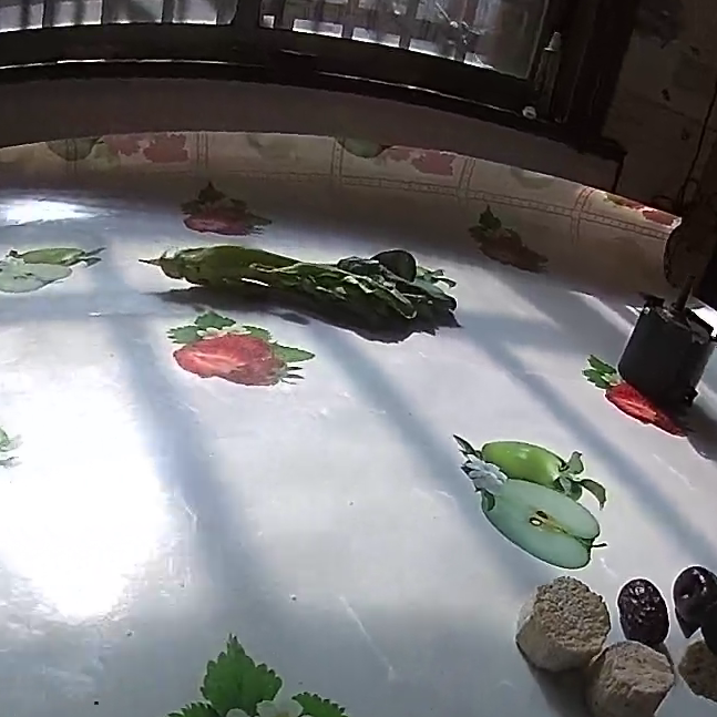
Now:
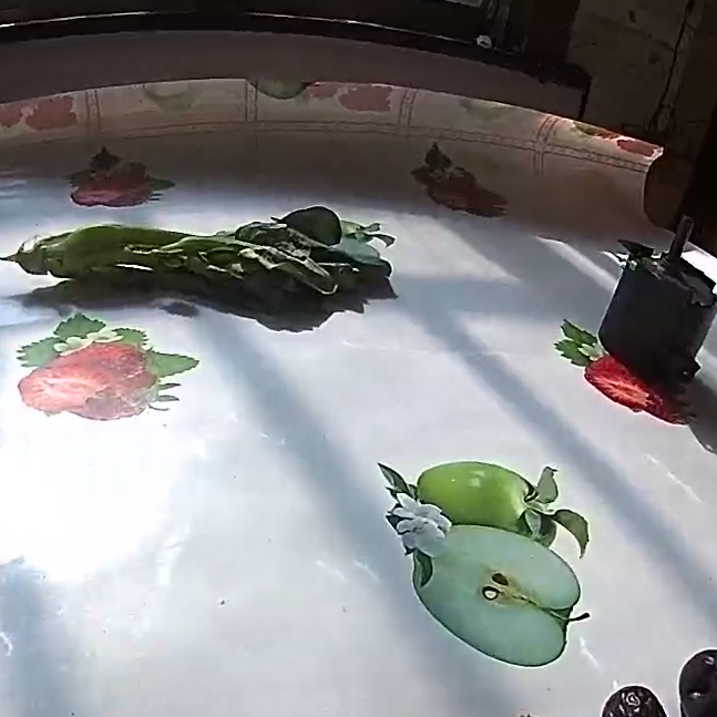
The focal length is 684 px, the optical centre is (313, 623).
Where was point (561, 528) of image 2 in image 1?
[586, 490]
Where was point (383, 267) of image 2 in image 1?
[450, 302]
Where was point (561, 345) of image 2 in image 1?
[588, 372]
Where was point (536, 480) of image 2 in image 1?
[567, 459]
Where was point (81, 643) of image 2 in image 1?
[247, 519]
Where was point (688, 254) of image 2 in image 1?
[695, 306]
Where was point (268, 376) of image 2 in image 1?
[368, 371]
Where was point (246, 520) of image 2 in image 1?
[361, 458]
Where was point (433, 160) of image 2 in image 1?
[486, 220]
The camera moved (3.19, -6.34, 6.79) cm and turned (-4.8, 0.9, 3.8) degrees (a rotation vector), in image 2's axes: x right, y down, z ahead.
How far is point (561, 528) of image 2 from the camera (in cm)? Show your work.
Match in image 1: (586, 490)
Lens distortion: too large to triangulate
Depth by eye ≈ 23.5 cm
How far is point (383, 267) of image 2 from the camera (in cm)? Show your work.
Match in image 1: (450, 302)
Lens distortion: too large to triangulate
Depth by eye ≈ 32.5 cm
